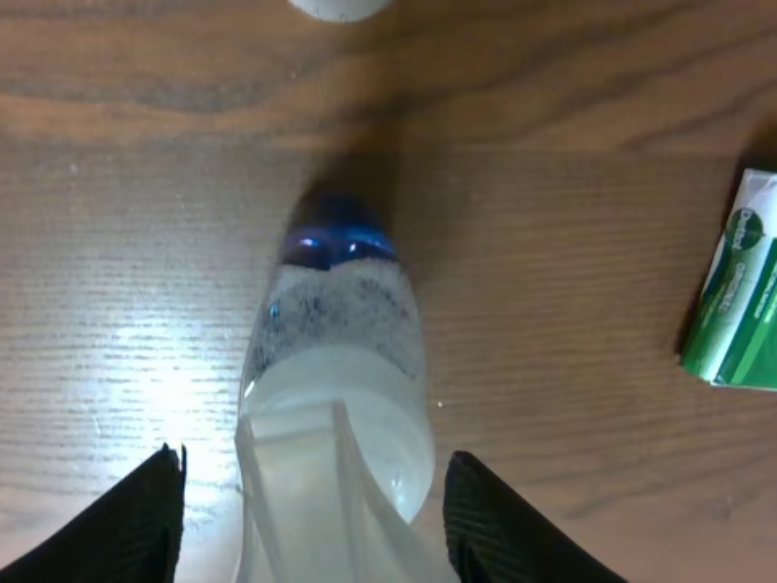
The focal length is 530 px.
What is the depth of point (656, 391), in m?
0.241
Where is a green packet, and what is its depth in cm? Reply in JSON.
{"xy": [763, 331], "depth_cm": 20.1}
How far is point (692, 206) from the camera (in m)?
0.214
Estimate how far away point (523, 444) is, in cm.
25.0
